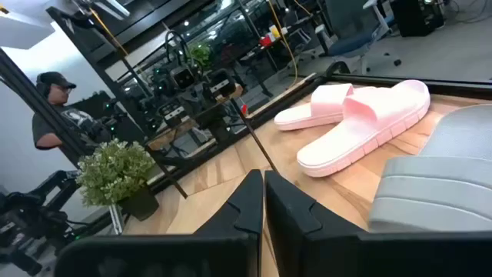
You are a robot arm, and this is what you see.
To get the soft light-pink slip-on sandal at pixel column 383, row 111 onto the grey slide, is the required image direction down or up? Down.
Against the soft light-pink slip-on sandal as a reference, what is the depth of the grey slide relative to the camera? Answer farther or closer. Closer.
